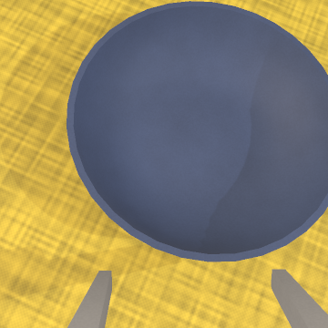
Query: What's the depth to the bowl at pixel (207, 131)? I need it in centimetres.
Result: Approximately 19.8 cm
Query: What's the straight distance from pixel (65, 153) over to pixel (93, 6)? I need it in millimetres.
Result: Approximately 92 mm
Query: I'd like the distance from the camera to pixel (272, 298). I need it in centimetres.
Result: Approximately 17.9 cm
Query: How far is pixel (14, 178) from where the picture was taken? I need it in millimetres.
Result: Approximately 184 mm
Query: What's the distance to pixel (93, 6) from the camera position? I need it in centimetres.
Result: Approximately 22.0 cm
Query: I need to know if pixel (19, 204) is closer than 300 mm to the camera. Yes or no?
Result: Yes
